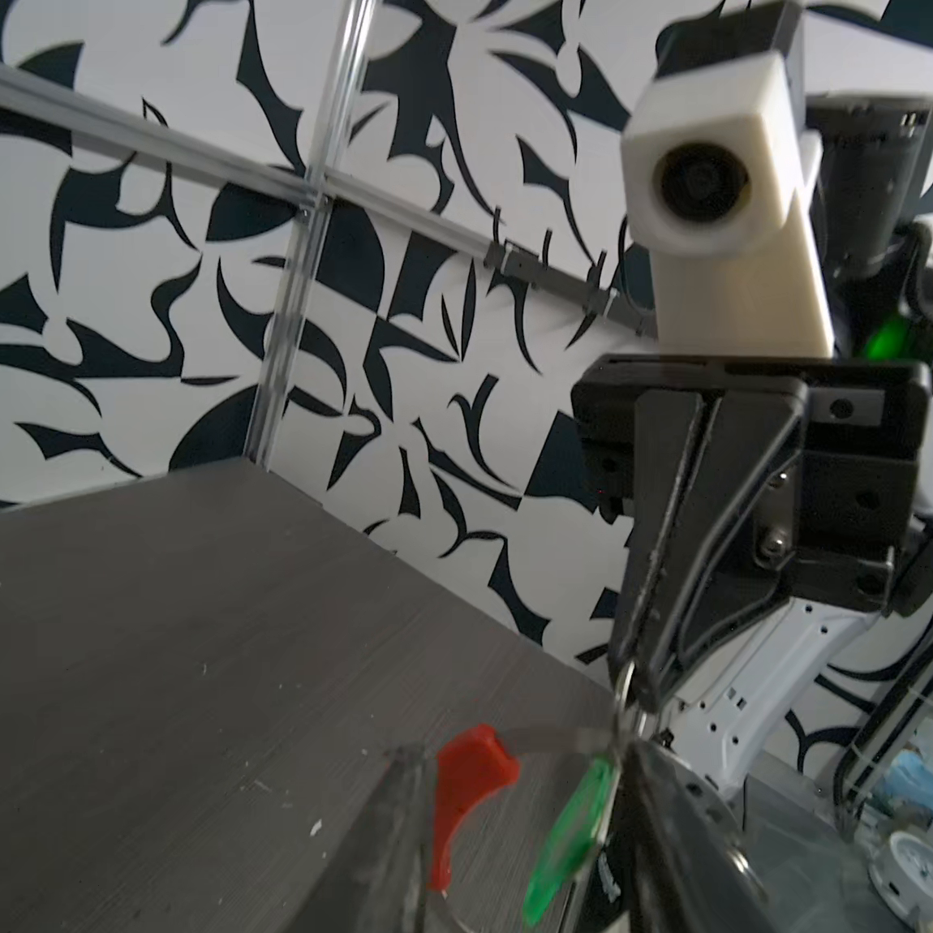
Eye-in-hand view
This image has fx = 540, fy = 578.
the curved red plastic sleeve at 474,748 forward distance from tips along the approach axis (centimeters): 2.1
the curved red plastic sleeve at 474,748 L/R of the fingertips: left
